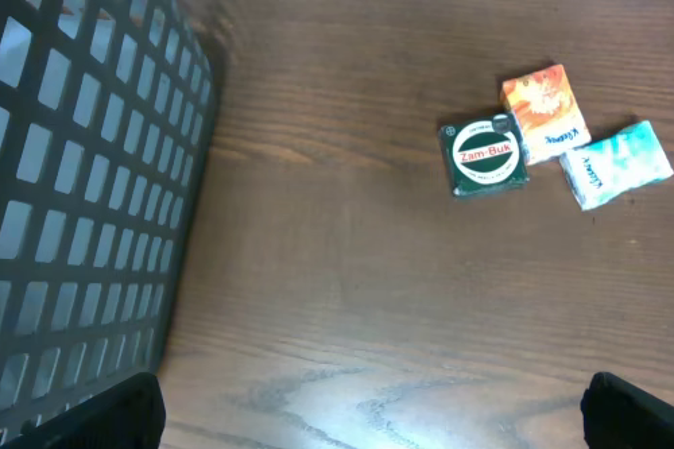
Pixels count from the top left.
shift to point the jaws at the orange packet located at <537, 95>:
Right by 0.143 m; up by 0.022 m.
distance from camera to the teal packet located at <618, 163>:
0.354 m.
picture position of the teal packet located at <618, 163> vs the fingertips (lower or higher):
Higher.
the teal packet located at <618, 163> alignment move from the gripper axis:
Right by 0.203 m; down by 0.025 m.
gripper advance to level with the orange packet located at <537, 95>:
0.319 m.
